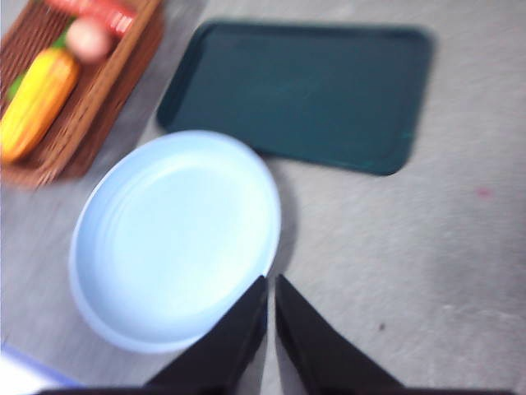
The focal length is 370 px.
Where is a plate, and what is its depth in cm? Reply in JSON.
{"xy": [177, 238], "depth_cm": 34.7}
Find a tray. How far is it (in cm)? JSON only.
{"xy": [303, 94], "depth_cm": 37.2}
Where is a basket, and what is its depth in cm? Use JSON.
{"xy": [99, 90], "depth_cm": 36.4}
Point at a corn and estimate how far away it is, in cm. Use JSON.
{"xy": [37, 103], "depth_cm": 41.5}
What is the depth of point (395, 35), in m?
0.37
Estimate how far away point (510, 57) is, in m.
0.33
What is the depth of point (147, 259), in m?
0.35
